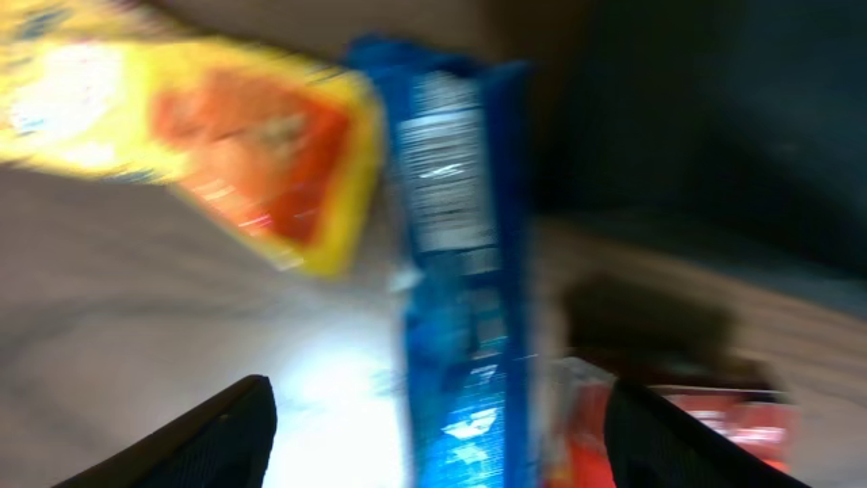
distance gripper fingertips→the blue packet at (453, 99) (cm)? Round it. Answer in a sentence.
The gap from the gripper tips to the blue packet at (453, 99) is around 8 cm.
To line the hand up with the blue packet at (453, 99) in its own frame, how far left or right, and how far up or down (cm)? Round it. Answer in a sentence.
The alignment correction needed for the blue packet at (453, 99) in the gripper's frame is 1 cm to the right and 6 cm up.
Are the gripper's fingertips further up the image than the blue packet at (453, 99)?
No.
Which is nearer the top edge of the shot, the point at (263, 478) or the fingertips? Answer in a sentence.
The fingertips are nearer the top of the shot than the point at (263, 478).
